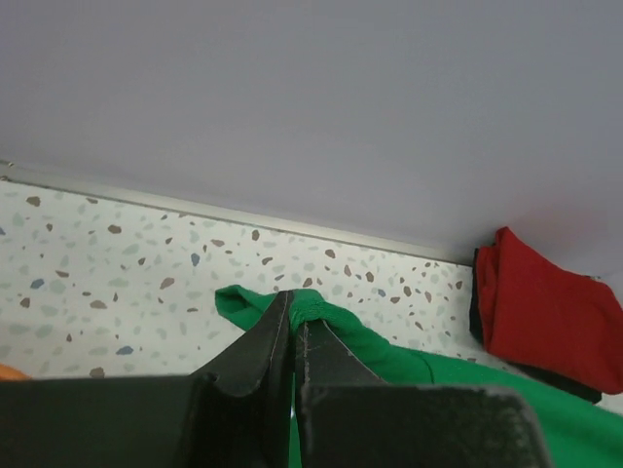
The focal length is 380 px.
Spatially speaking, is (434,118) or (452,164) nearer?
(434,118)

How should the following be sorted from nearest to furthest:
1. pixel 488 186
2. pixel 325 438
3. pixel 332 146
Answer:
pixel 325 438, pixel 332 146, pixel 488 186

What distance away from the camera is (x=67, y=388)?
33 mm

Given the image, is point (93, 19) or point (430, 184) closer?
point (93, 19)

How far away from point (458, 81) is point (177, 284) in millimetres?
447

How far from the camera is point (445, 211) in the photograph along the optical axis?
2.031 ft

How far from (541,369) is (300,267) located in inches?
15.84

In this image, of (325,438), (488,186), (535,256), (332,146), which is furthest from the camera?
(535,256)

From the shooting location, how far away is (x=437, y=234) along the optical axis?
0.681 meters

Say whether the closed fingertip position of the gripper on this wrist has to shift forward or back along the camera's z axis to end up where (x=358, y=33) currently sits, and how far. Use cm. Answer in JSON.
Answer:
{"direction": "forward", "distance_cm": 21.8}

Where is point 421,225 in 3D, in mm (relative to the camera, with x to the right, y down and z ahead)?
(181, -20, 660)

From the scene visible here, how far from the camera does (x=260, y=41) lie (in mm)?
376

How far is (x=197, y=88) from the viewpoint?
426mm

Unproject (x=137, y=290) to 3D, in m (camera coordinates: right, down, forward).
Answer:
(-0.250, 0.073, 0.524)

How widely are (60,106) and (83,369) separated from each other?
0.321m

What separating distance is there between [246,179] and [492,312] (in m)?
0.430

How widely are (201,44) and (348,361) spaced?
39.1cm

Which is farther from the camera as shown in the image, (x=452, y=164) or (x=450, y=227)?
(x=450, y=227)

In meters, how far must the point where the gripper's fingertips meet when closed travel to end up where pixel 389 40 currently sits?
0.321

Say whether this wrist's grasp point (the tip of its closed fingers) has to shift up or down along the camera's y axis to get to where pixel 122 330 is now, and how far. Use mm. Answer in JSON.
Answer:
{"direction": "down", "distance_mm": 97}

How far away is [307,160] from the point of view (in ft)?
1.720

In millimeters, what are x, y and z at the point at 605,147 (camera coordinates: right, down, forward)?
(374, -116, 487)

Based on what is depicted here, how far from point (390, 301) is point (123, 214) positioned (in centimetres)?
44.4

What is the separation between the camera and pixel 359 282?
634 mm

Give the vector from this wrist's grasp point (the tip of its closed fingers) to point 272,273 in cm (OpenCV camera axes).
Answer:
(-6.3, 3.2, 44.7)

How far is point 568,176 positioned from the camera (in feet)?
1.766

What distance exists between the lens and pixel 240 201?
610 mm
